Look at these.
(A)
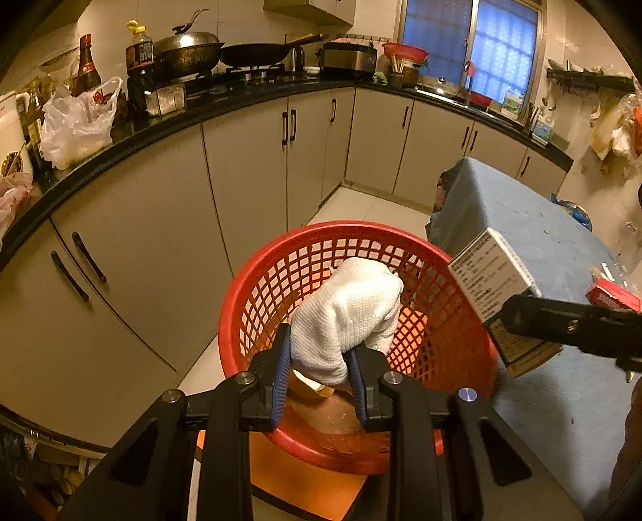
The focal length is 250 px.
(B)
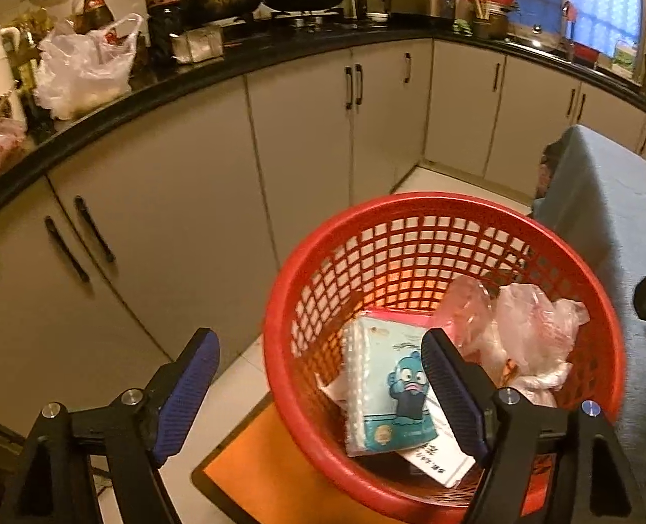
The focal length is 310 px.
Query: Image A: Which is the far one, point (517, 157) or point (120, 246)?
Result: Point (517, 157).
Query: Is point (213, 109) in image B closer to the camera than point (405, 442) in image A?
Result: No.
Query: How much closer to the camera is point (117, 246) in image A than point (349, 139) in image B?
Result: 53.8 centimetres.
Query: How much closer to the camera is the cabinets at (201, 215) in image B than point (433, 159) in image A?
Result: 71.9 centimetres.
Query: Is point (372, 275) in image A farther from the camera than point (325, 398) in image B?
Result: No.
